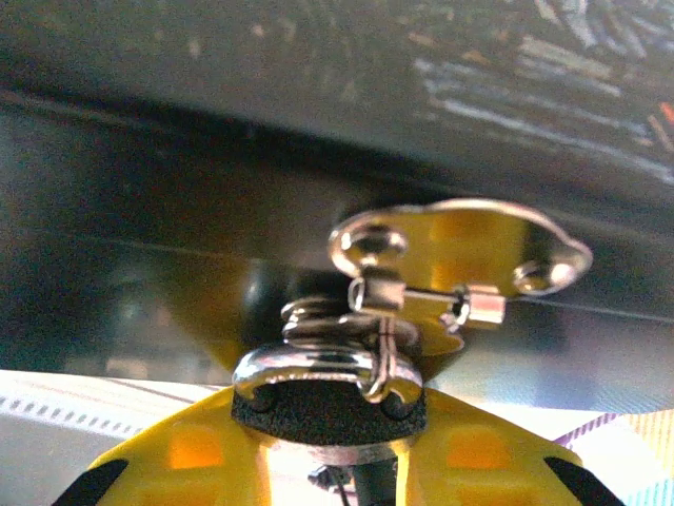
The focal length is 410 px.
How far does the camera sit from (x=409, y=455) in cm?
6.6

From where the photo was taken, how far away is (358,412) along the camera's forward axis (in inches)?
2.57

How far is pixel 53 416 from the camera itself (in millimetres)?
386

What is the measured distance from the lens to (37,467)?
439mm

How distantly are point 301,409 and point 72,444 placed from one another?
0.48 metres

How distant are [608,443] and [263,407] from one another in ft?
2.41

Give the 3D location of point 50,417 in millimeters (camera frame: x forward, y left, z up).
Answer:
(388, 266, -155)

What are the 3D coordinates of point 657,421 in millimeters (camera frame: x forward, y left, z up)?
(578, -461, -235)

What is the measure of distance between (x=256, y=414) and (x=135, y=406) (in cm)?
37.9

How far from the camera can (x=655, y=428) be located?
0.58 metres

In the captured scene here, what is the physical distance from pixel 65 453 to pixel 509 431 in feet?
1.69

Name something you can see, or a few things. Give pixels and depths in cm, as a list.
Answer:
- padlock (326, 409): 6.5 cm

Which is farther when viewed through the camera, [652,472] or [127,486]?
[652,472]

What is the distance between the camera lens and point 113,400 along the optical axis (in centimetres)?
37.3

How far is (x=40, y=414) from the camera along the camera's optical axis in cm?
38.3

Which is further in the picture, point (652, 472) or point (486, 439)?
point (652, 472)

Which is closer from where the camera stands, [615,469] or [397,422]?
[397,422]

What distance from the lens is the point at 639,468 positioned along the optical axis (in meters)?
0.57
